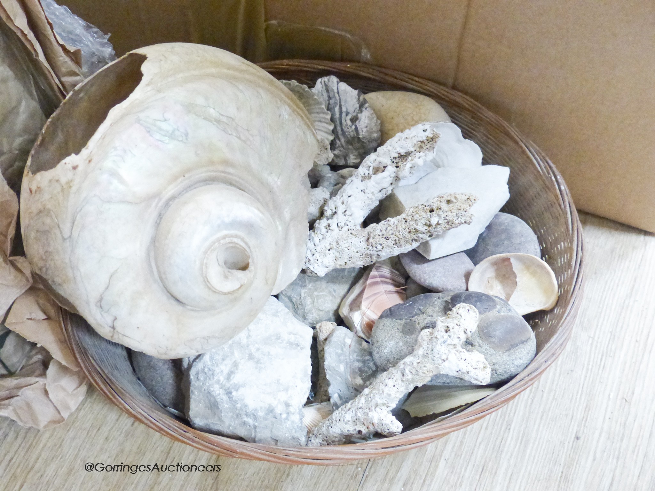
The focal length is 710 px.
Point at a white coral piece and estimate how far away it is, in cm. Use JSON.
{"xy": [406, 378], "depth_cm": 48.1}
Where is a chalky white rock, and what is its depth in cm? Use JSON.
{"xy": [255, 382], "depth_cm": 50.5}
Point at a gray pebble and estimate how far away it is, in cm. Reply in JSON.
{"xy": [486, 339], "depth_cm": 50.7}
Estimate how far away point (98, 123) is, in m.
0.420
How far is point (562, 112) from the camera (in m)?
0.602
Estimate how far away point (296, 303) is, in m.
0.577
